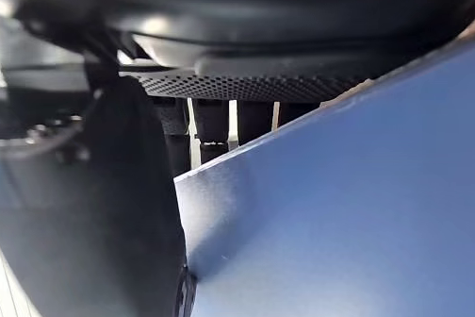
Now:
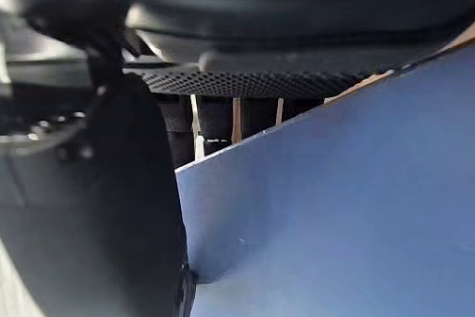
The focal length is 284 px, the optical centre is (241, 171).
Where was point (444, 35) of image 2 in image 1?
on the gripper
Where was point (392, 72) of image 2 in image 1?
on the gripper
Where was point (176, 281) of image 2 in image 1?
on the gripper
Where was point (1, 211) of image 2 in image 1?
on the gripper
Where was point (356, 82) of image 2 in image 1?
on the gripper
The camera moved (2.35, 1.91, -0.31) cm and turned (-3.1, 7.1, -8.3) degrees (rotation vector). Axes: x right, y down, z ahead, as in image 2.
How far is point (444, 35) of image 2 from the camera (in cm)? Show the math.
Match in image 1: it moves with the camera, so can't triangulate
Depth by eye ≈ 4.5 cm
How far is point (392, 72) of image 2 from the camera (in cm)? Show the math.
Match in image 1: it moves with the camera, so can't triangulate
Depth by eye ≈ 5.2 cm
